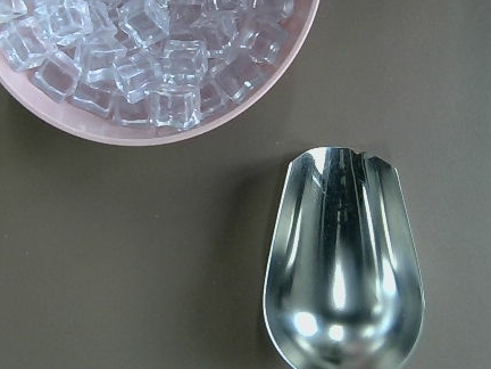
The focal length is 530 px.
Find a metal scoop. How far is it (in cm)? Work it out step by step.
Location: (342, 287)
Endpoints: (265, 280), (419, 280)
Size in the image = 419 - 265 = 154 px
Physical size ≈ 9.6 cm
Distance from the camera = focal length × physical size / size in the image = 530 × 9.6 / 154 = 33.0 cm
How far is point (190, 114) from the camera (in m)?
0.30
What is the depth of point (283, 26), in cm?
30.0
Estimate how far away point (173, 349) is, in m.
0.37
